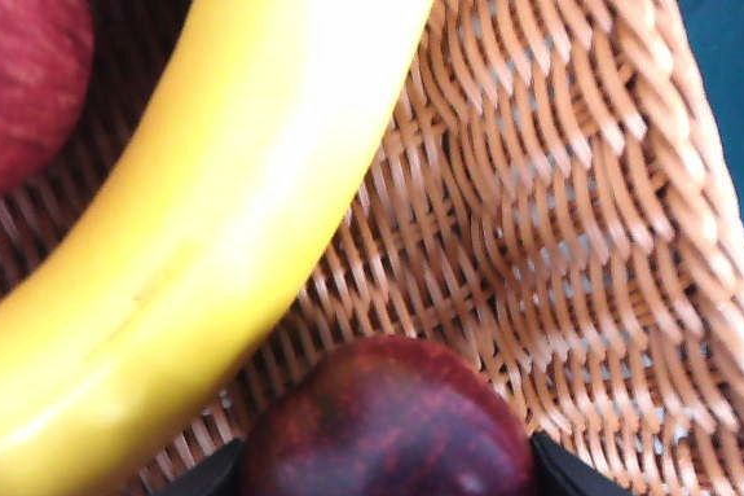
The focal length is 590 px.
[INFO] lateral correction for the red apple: left
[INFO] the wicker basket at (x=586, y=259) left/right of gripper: right
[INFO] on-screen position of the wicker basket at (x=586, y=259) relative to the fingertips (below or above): above
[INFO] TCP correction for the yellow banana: left 3.4 cm and up 4.3 cm
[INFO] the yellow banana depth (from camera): 10.3 cm
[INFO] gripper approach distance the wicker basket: 2.0 cm
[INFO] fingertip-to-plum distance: 2.6 cm
